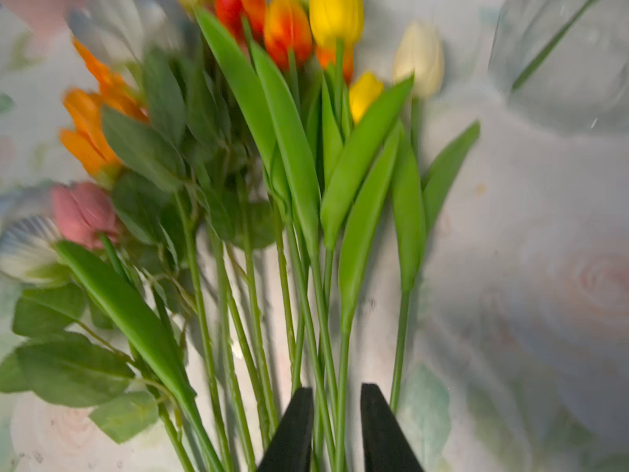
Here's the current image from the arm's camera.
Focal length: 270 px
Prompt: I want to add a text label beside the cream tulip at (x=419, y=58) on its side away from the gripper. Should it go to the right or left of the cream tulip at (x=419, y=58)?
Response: right

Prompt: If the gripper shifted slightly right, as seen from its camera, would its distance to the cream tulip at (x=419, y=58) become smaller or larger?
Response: smaller

